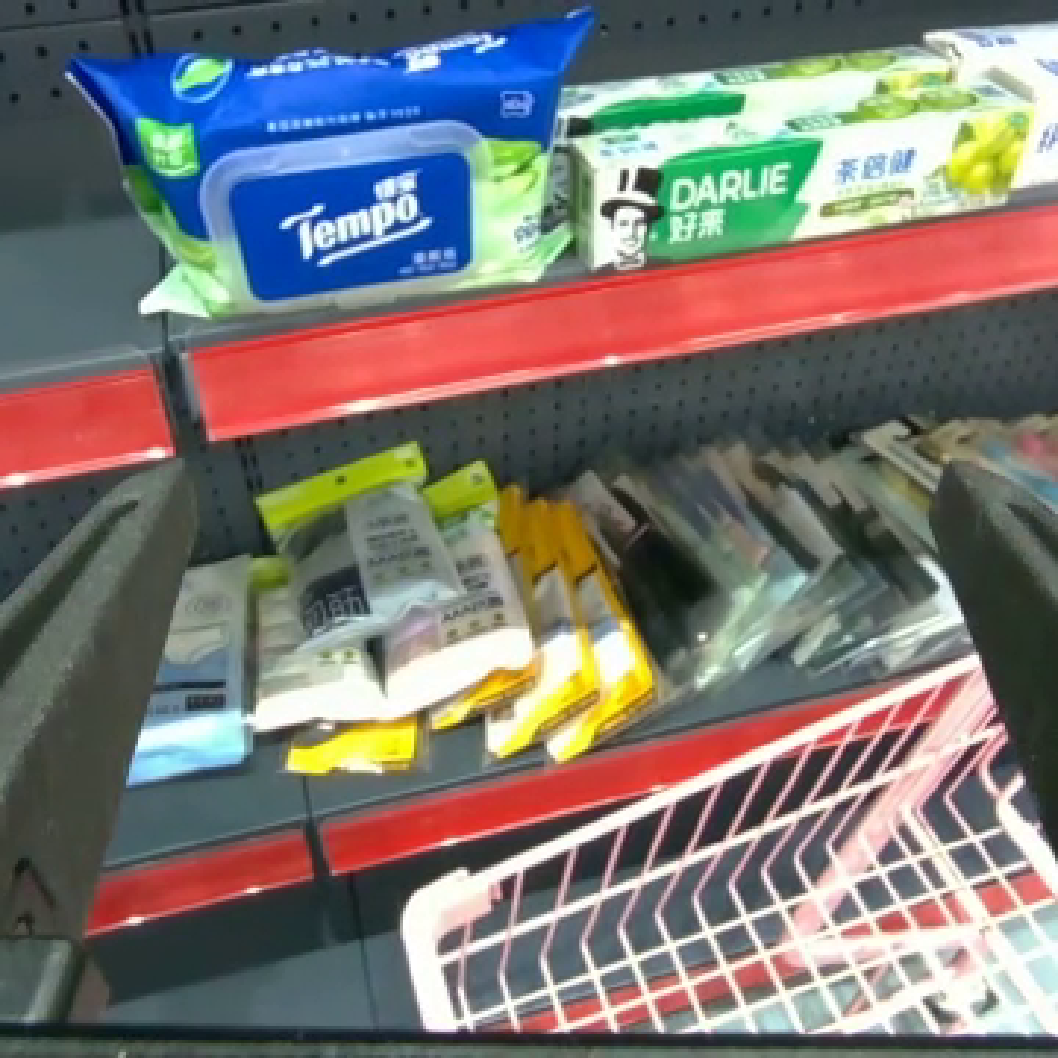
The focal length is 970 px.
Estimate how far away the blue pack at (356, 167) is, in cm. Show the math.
True size ≈ 16.9 cm
Endpoints: (130, 190), (548, 149)
Size in pixels = sqrt((548 - 130)^2 + (190 - 149)^2) = 420 px
Distance from the camera = focal length * true size / size in pixels = 970 * 16.9 / 420 = 39.0 cm
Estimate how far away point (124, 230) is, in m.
0.500
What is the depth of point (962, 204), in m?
0.478
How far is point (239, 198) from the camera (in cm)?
37.1
